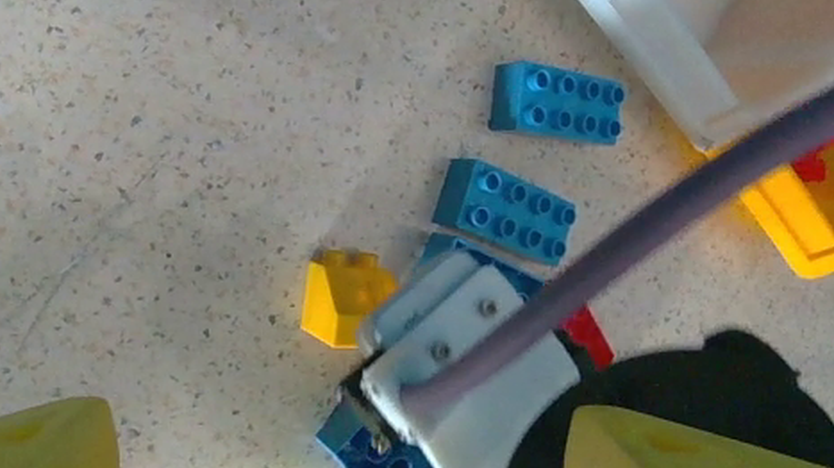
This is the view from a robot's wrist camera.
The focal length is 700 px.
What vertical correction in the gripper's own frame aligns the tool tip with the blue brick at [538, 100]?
down: 3.7 cm
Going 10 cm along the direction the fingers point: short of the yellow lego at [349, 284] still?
yep
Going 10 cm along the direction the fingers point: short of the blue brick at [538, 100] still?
yep
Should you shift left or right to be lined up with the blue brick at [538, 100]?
right
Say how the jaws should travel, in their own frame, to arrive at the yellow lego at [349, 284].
right: 0.3 cm, down: 8.9 cm, forward: 16.2 cm
